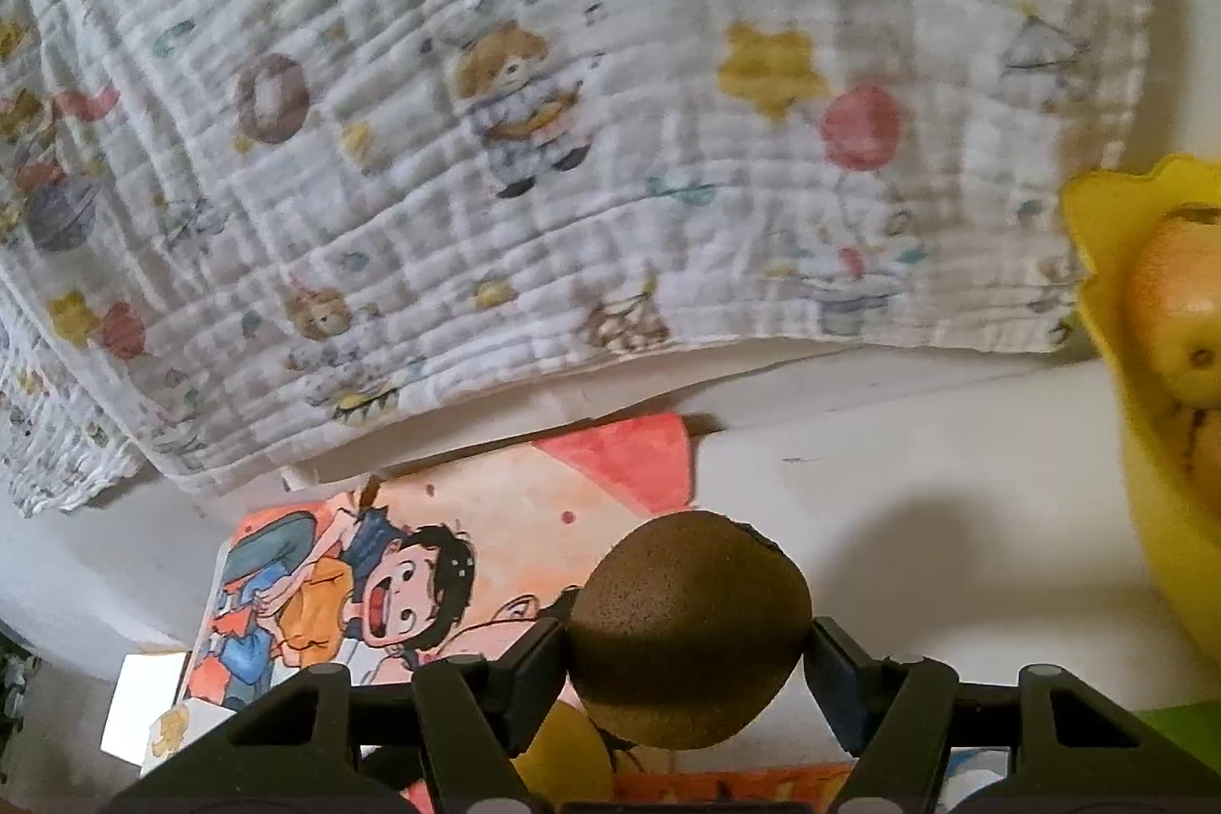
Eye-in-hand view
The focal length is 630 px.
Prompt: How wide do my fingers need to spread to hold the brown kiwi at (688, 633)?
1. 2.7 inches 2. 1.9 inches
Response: 2.

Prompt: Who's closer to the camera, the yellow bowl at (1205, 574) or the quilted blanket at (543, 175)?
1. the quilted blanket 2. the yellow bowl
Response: 2.

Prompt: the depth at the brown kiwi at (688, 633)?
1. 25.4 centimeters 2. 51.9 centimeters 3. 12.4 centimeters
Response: 3.

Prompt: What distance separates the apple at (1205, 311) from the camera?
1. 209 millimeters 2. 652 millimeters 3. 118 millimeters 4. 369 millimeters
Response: 3.

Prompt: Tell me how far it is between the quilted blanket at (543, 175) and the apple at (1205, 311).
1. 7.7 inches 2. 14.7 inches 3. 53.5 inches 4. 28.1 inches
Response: 1.

